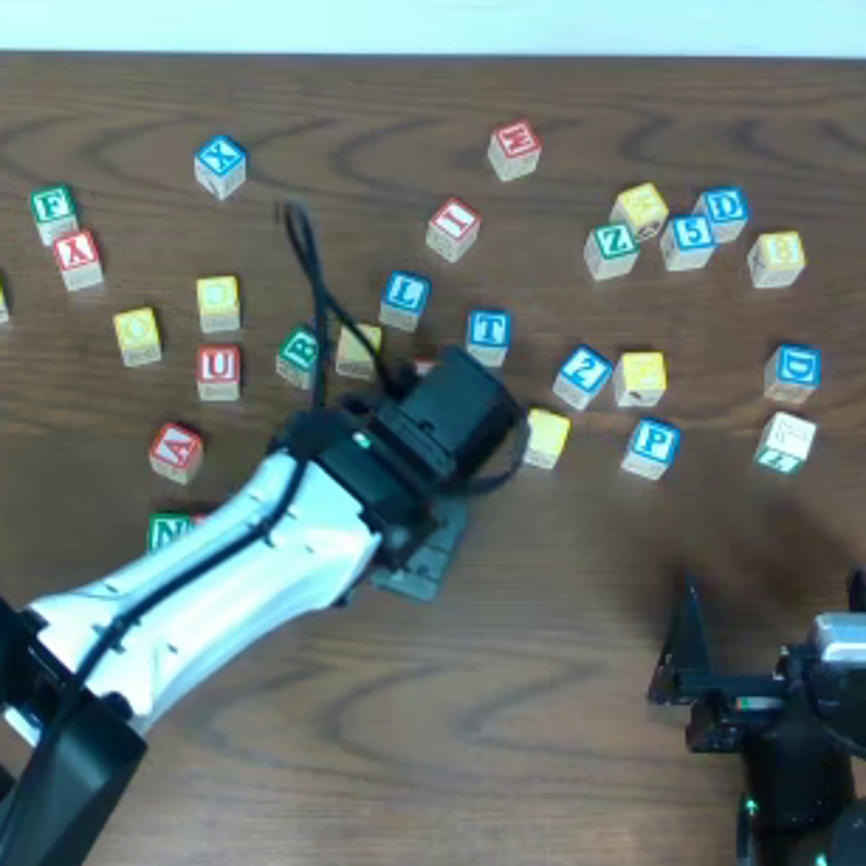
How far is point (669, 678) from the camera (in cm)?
71.3
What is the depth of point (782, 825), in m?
0.682
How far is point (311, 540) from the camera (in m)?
0.558
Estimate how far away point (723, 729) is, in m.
0.710
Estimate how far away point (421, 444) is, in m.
0.661
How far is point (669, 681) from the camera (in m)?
0.712
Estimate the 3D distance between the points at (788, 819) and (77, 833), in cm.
40.9
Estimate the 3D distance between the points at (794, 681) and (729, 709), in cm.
4.0
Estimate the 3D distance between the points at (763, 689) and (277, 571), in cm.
31.6
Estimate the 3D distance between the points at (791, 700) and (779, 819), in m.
0.063
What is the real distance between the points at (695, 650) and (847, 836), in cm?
14.0
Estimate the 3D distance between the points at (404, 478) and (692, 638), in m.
0.223
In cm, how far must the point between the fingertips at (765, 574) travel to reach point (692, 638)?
8.1
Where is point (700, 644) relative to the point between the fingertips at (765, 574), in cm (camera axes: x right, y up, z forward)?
-5.4, -3.7, -4.8
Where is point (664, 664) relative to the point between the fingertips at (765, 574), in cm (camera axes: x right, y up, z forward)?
-6.2, -5.3, -0.5
